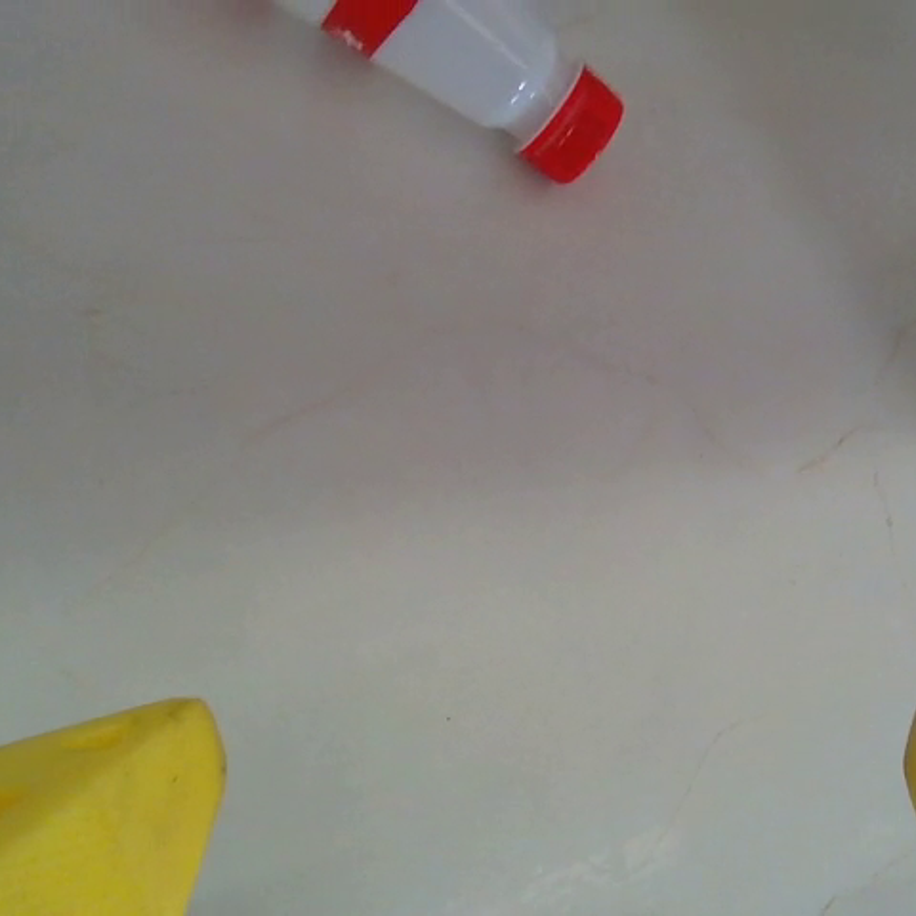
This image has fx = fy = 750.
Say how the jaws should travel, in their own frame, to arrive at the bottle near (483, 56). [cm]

left 2.0, up 8.2 and forward 14.5

